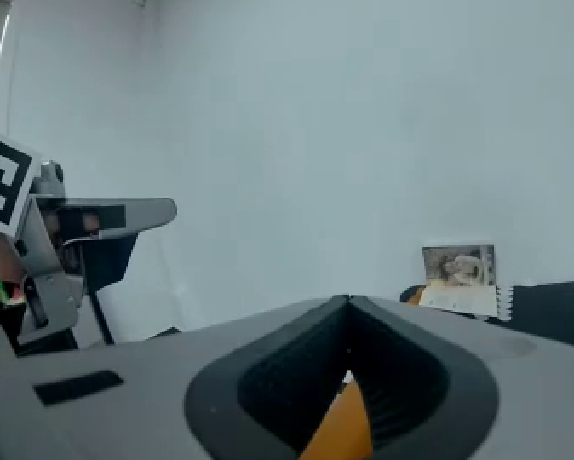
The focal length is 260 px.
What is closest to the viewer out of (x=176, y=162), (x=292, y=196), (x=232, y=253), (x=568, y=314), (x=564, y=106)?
(x=564, y=106)

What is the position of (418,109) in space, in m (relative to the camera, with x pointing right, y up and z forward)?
(0.379, 0.350, 0.631)

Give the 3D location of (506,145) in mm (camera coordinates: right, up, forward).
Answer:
(579, 208, 497)

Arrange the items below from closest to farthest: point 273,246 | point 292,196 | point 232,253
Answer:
point 292,196 → point 273,246 → point 232,253

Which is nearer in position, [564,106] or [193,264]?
[564,106]

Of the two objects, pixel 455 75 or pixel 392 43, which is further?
pixel 392 43

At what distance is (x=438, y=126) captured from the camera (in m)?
0.61

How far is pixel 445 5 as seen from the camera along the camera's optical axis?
0.47m

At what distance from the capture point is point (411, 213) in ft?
2.41

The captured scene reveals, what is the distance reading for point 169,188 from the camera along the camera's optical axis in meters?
1.70

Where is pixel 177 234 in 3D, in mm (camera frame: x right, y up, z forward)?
(-727, -42, 1737)

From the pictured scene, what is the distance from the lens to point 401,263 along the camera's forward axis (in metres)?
0.80

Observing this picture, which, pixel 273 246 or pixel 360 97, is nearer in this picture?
pixel 360 97

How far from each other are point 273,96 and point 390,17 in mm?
548

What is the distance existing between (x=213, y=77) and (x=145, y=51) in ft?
3.19

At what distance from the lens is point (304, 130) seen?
2.997 ft

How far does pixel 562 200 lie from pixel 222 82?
145.2 centimetres

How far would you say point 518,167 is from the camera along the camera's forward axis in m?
0.49

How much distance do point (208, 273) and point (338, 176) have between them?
42.26 inches

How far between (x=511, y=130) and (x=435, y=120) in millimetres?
222

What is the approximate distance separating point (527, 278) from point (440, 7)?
867mm

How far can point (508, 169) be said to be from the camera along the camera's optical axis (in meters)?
0.51

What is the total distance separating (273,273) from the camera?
1222 millimetres
